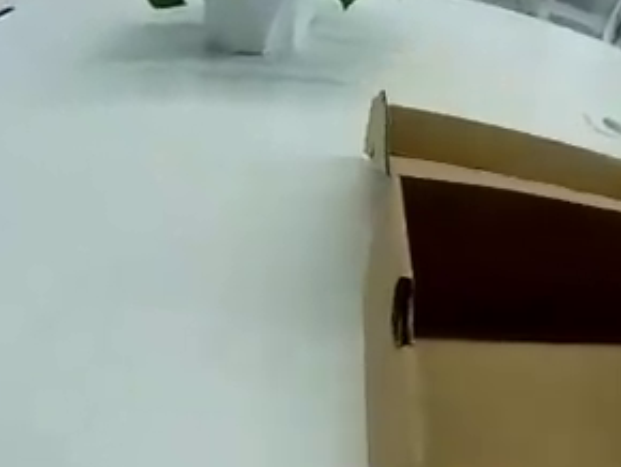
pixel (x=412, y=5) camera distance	77.6 centimetres
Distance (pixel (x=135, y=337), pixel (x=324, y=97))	30.4 centimetres
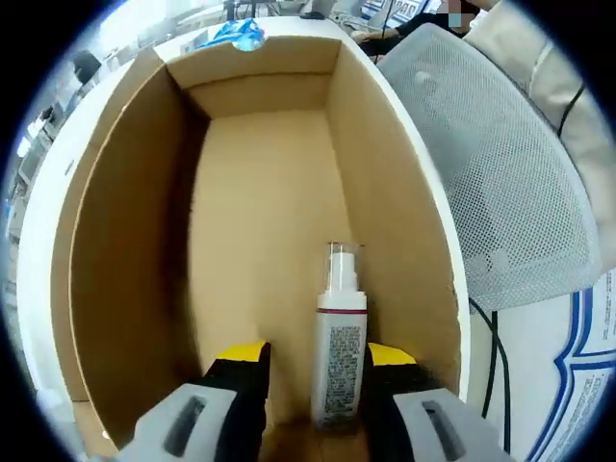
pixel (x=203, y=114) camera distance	14.7 centimetres
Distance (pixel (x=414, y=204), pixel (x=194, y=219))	14.8 centimetres
